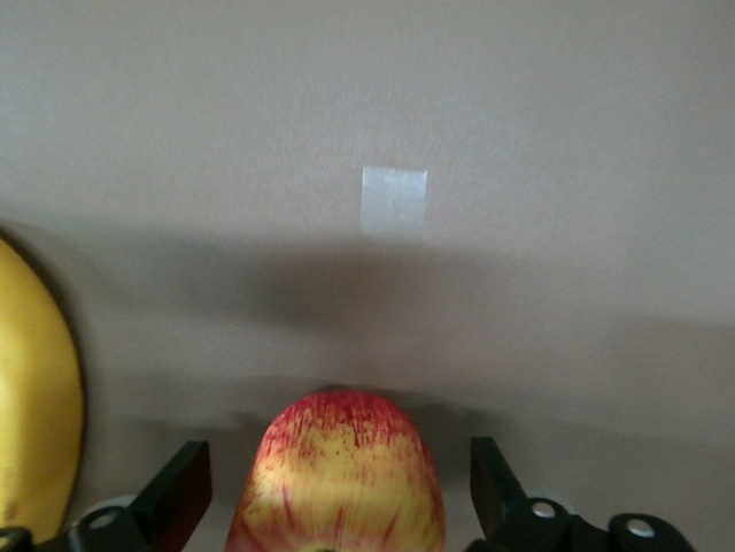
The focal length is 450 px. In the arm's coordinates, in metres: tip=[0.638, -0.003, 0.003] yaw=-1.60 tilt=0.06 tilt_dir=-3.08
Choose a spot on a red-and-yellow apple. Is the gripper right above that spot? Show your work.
Red-and-yellow apple: pixel (339, 472)
Spot straight below the gripper: (343, 449)
Error right in the image: about 0.002 m
Error up in the image: about 0.016 m, ignoring height (the point only appears below the landing spot because of the viewpoint)
Image right, in the arm's axes = (cos(yaw), sin(yaw)) = (cos(-1.60), sin(-1.60)) = (-0.029, -1.000)
Image up, in the arm's axes = (-sin(yaw), cos(yaw)) = (1.000, -0.029)
Move = error right * image right + error up * image up = 0.002 * (-0.029, -1.000) + 0.016 * (1.000, -0.029) = (0.016, -0.002) m
Goal = tip + move = (0.638, -0.003) + (0.016, -0.002) = (0.654, -0.005) m
Length of the move = sqrt(0.016^2 + (-0.002)^2) = 0.016 m
Lined up (within 0.02 m)? 0.016 < 0.02, so yes
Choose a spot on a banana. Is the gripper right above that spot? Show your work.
Banana: pixel (36, 403)
Spot straight below the gripper: (343, 449)
Error right in the image: about -0.101 m
Error up in the image: about 0.026 m
Image right, in the arm's axes = (cos(yaw), sin(yaw)) = (cos(-1.60), sin(-1.60)) = (-0.029, -1.000)
Image up, in the arm's axes = (-sin(yaw), cos(yaw)) = (1.000, -0.029)
Move = error right * image right + error up * image up = -0.101 * (-0.029, -1.000) + 0.026 * (1.000, -0.029) = (0.029, 0.100) m
Goal = tip + move = (0.638, -0.003) + (0.029, 0.100) = (0.667, 0.097) m
Length of the move = sqrt(0.029^2 + 0.100^2) = 0.104 m
Lined up (within 0.02 m)? 0.104 >= 0.02, so no
